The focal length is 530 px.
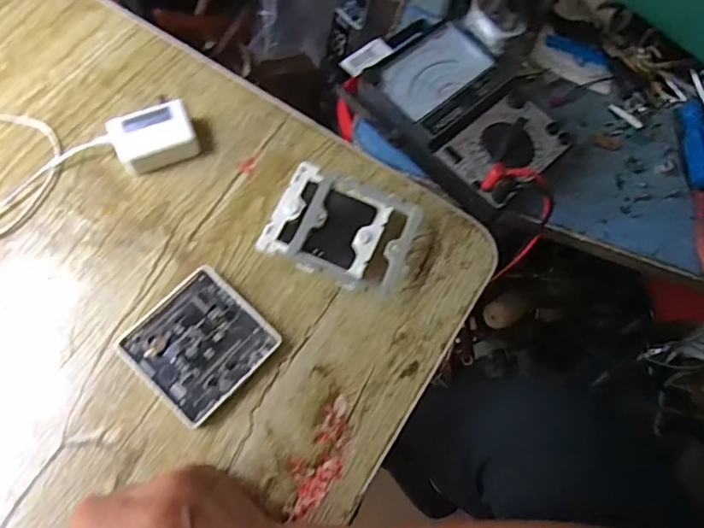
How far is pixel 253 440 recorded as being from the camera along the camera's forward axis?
37.8cm

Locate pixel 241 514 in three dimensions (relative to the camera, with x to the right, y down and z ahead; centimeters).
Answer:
(-6.6, 15.0, 31.7)

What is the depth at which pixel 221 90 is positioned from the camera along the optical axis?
482 millimetres

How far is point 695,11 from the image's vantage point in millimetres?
469

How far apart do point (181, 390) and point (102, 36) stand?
346 millimetres

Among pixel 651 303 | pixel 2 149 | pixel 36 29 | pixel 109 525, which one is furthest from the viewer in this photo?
pixel 651 303

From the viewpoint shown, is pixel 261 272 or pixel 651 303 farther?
pixel 651 303

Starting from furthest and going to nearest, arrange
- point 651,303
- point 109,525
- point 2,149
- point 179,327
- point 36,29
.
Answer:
point 651,303, point 36,29, point 2,149, point 179,327, point 109,525

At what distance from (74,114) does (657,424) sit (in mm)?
841

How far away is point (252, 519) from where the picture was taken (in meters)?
0.321

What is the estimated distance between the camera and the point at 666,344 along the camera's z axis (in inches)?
31.74

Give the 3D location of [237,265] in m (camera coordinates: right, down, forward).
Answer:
(-0.090, 0.001, 0.421)

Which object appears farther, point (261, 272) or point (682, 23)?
point (682, 23)

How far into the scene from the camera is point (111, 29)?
1.640 ft

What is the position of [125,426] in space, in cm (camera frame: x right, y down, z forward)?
(-16.2, 11.6, 37.8)

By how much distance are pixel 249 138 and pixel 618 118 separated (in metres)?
0.353

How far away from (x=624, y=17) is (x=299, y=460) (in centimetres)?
52.2

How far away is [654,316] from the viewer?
0.803 metres

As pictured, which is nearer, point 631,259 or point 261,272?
point 261,272

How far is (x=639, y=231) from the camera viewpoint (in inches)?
18.73

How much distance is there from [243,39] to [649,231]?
52.5 centimetres

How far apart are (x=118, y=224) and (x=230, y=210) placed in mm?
90

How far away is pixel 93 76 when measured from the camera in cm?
48.3
